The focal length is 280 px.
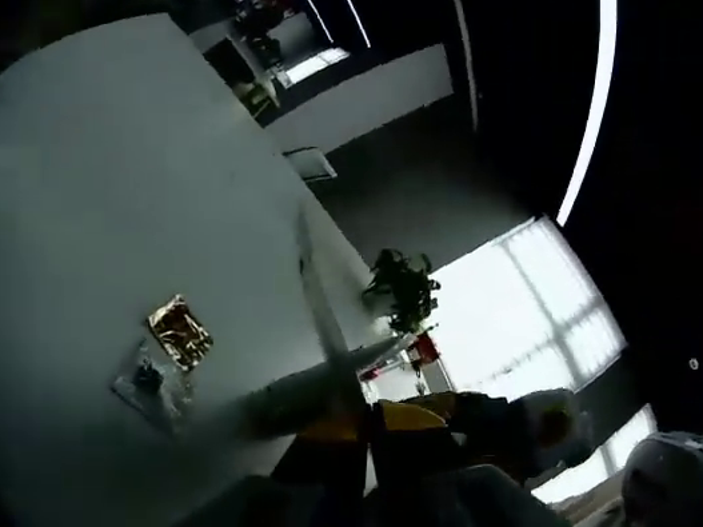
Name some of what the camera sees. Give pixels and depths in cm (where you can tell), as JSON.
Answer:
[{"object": "white table", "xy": [54, 195]}, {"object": "clear packet", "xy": [147, 382]}, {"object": "small gold packet", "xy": [178, 332], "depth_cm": 22.0}, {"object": "potted plant", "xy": [400, 288], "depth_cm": 113.9}]

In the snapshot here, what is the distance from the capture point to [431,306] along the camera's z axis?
1.23 metres

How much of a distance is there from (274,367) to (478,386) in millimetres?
2390

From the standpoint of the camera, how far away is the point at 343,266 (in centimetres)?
117.4

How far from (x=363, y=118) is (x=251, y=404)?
307.0 centimetres

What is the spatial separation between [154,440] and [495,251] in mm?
2930

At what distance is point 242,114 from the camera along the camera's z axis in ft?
2.67

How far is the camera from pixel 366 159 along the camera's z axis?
11.297 ft

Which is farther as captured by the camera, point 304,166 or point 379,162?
point 379,162

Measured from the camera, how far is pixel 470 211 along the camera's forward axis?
2.79 metres

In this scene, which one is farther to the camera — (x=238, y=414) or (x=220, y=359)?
(x=220, y=359)

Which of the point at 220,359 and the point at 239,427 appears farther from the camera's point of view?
the point at 220,359

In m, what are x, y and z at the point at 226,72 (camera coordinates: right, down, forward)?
(-1.446, -2.167, 2.422)

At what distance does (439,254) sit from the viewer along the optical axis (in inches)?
107.88

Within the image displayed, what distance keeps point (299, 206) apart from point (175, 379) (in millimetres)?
834

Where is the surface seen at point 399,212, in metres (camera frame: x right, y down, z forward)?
(0.524, -0.560, 3.039)

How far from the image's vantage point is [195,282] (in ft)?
0.92

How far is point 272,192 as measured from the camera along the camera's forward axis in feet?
2.39
